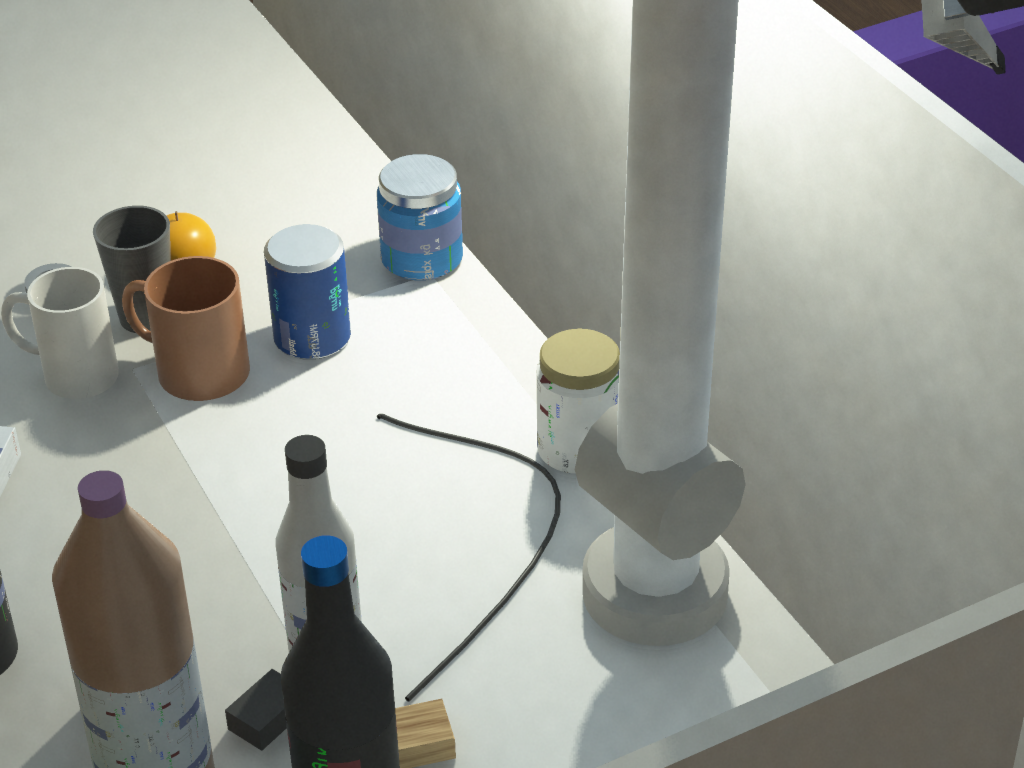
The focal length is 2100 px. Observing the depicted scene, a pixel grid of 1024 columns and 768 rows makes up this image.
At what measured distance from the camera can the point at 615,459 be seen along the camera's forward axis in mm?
1627

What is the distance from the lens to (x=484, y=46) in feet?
8.279

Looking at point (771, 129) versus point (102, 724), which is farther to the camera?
point (771, 129)

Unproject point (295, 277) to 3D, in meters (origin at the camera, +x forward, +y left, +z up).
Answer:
(1.916, 0.198, 0.097)

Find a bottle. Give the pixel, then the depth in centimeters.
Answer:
(337, 674), 139.2 centimeters

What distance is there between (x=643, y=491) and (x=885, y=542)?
0.503 metres

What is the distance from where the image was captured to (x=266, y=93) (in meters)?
2.346

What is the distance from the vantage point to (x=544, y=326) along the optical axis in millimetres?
2635

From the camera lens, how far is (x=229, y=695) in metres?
1.662

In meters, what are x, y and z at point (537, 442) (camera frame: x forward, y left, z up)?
(1.864, -0.023, -0.052)

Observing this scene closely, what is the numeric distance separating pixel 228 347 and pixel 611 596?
45.6 cm

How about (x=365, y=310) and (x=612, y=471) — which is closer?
(x=612, y=471)

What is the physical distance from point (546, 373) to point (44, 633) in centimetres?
47.1

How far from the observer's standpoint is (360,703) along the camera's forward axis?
1.403 meters

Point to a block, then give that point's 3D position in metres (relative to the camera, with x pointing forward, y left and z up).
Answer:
(259, 712), at (1.618, 0.195, -0.253)

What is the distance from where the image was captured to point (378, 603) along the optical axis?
173.6 centimetres

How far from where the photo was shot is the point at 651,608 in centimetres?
167.9

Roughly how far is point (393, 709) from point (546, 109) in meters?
1.122

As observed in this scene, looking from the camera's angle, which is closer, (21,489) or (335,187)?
(21,489)
